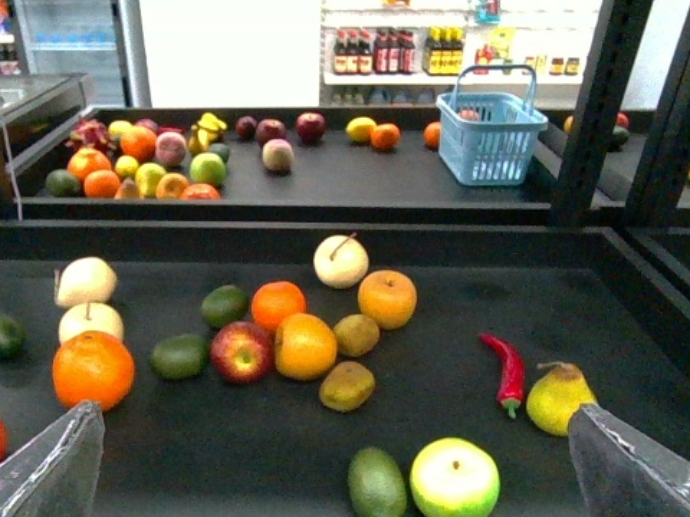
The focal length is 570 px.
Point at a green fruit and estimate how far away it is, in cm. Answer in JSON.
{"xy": [375, 478], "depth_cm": 56.0}
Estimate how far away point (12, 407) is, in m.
0.71
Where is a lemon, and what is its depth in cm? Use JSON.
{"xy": [360, 129], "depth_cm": 177.2}
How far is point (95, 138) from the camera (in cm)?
159.8
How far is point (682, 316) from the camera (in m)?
0.78
